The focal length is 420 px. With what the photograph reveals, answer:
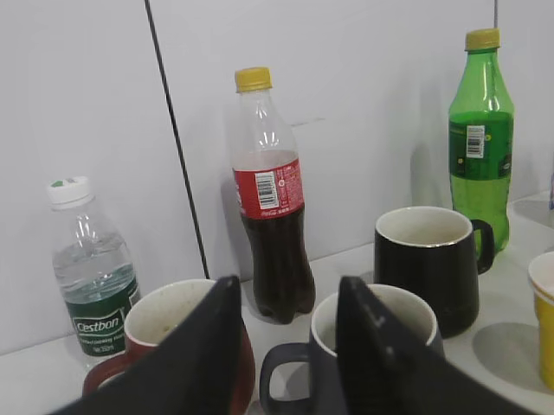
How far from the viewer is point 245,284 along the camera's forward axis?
1.625 ft

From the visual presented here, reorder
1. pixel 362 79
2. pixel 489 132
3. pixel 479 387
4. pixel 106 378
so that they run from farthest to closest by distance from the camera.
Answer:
pixel 362 79 → pixel 489 132 → pixel 106 378 → pixel 479 387

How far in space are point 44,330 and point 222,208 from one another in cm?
22.2

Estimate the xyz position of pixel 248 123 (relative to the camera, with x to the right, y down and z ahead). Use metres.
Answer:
(-0.025, -0.060, 0.372)

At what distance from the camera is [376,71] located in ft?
1.61

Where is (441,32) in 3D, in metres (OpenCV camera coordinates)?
(0.193, -0.189, 0.506)

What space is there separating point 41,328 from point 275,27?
39.6 centimetres

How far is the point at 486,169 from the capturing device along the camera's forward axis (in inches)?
17.45

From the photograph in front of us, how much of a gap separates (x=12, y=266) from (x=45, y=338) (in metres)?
0.09

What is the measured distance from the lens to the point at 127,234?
0.45 meters

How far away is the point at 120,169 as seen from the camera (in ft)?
1.42

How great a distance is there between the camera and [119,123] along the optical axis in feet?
1.38

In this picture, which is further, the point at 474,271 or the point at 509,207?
the point at 509,207

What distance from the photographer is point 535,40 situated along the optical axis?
1.849ft

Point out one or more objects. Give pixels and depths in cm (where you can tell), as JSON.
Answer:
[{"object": "water bottle", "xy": [89, 259]}, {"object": "cola bottle", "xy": [273, 207], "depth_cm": 37.4}]

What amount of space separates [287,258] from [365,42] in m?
0.26

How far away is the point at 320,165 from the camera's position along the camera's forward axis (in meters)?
0.50

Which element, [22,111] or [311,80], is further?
[311,80]
